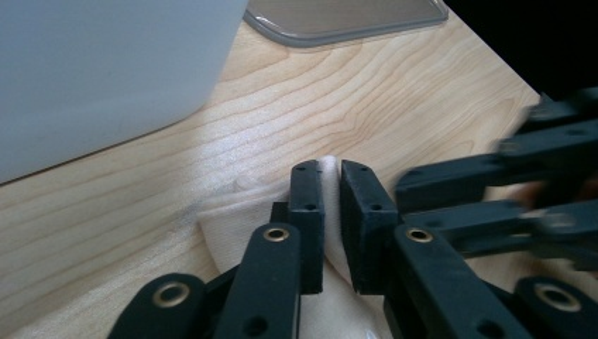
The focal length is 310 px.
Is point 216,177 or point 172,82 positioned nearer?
point 172,82

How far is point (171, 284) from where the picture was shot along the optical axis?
55mm

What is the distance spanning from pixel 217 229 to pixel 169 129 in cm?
5.6

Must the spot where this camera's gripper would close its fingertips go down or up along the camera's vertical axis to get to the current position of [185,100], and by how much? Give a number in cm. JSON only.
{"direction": "up", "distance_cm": 3.5}

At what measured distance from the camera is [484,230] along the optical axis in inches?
4.04

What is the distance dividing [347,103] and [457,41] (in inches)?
9.68

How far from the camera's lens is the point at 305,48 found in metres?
0.209

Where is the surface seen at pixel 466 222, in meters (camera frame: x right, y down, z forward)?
(0.055, 0.017, 0.101)

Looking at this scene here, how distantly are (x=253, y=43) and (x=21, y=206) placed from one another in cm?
14.1

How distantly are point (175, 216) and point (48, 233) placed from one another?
37mm

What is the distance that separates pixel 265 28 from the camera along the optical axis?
194 mm

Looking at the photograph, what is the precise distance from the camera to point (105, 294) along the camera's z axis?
3.66 inches

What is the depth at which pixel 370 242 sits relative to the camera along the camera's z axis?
7.2 cm

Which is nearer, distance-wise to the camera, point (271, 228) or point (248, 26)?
point (271, 228)

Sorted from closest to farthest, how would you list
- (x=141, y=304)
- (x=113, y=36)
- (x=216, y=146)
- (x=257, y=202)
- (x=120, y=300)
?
(x=141, y=304), (x=113, y=36), (x=120, y=300), (x=257, y=202), (x=216, y=146)

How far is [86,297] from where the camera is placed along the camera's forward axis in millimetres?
91

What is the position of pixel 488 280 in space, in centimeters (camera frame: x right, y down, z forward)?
(10.6, 6.2, 17.1)

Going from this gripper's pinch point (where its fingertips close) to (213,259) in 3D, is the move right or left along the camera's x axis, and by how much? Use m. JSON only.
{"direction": "left", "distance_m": 0.038}

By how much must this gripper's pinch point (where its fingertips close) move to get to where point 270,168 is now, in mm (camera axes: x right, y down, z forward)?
(-23, -8, 31)

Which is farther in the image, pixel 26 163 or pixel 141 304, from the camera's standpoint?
pixel 26 163

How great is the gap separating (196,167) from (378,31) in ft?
0.718

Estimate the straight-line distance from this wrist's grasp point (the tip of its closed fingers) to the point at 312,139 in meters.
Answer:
0.059

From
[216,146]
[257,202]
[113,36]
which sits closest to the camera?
[113,36]

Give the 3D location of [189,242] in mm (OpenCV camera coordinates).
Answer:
(-40, 26, 111)

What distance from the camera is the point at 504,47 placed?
1.352 feet

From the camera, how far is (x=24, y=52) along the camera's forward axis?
6.2 cm

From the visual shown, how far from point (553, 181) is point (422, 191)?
2.18 inches
